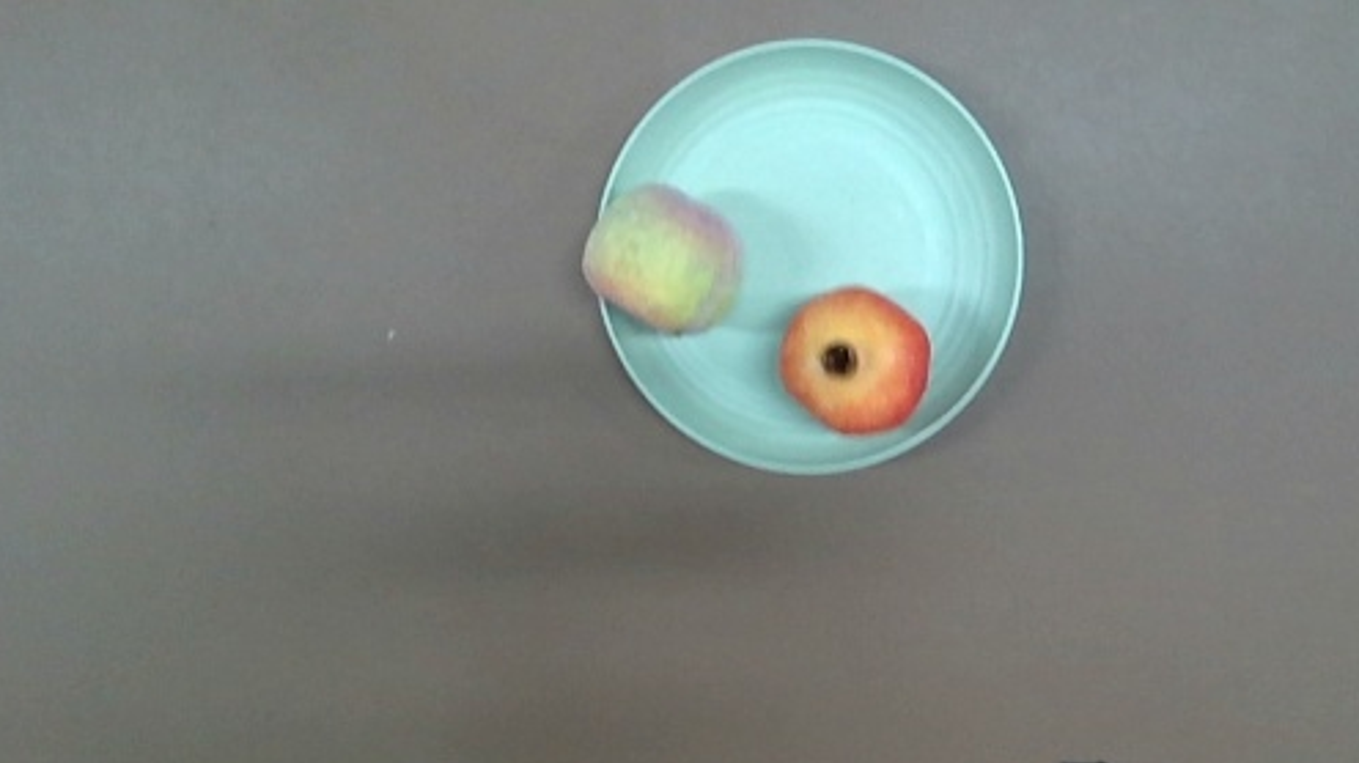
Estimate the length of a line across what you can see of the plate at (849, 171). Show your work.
Real size: about 22.5 cm
Opposite edges: (812, 39), (812, 473)
Apparent size = 473 - 39 = 434 px
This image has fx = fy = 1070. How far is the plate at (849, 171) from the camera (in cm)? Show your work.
Distance from the camera = focal length * real size / apparent size = 1070 * 22.5 / 434 = 55.5 cm
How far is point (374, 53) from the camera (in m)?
0.574
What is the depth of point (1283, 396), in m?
0.568
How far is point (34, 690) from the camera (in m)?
0.648
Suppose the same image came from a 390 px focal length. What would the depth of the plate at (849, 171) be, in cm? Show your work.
Distance from the camera = focal length * real size / apparent size = 390 * 22.5 / 434 = 20.2 cm
